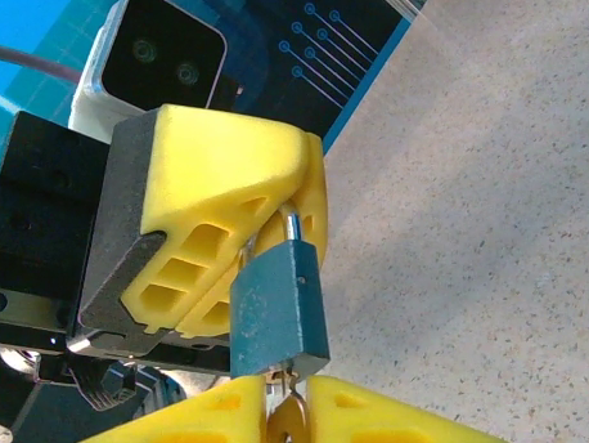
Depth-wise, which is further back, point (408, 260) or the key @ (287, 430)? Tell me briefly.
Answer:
Ranking point (408, 260) and the key @ (287, 430) by depth, the farther comes out as point (408, 260).
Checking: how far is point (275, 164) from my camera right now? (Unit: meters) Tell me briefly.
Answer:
In this image, the depth of point (275, 164) is roughly 0.109 m.
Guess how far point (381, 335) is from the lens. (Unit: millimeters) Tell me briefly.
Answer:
Point (381, 335) is at a depth of 397 mm.
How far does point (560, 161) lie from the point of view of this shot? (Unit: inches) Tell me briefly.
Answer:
The camera is separated from point (560, 161) by 13.7 in.
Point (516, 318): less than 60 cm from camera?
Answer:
yes
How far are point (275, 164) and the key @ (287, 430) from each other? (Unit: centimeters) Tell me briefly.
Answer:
Between point (275, 164) and the key @ (287, 430), the distance is 5.4 cm.
